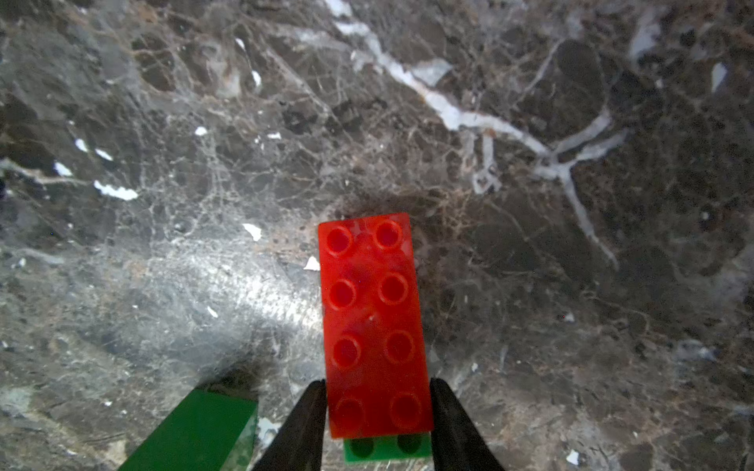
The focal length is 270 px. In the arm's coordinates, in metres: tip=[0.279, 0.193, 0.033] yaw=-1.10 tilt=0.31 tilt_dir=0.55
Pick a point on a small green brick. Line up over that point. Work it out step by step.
Small green brick: pixel (387, 446)
Spot straight below the gripper: (375, 393)
Error right in the picture ~ 0.004 m
Error up in the picture ~ -0.011 m
Picture right, in the arm's axes = (cos(yaw), sin(yaw)) = (cos(-1.10), sin(-1.10)) = (0.454, -0.891)
Picture up, in the arm's axes = (-sin(yaw), cos(yaw)) = (0.891, 0.454)
Move = error right * picture right + error up * picture up = 0.004 * (0.454, -0.891) + (-0.011) * (0.891, 0.454) = (-0.008, -0.009) m
Target = tip + move = (0.279, 0.193) + (-0.008, -0.009) = (0.271, 0.184) m
Distance to move = sqrt((-0.008)**2 + (-0.009)**2) = 0.012 m
Lined up before moving (within 0.02 m)? 0.012 < 0.02, so yes
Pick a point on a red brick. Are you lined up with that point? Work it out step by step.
Red brick: pixel (374, 322)
Spot straight below the gripper: (375, 393)
Error right in the picture ~ -0.001 m
Error up in the picture ~ 0.027 m
Picture right, in the arm's axes = (cos(yaw), sin(yaw)) = (cos(-1.10), sin(-1.10)) = (0.454, -0.891)
Picture up, in the arm's axes = (-sin(yaw), cos(yaw)) = (0.891, 0.454)
Move = error right * picture right + error up * picture up = -0.001 * (0.454, -0.891) + 0.027 * (0.891, 0.454) = (0.024, 0.013) m
Target = tip + move = (0.279, 0.193) + (0.024, 0.013) = (0.303, 0.206) m
Distance to move = sqrt(0.024**2 + 0.013**2) = 0.027 m
Lined up (within 0.02 m)? 0.027 >= 0.02, so no
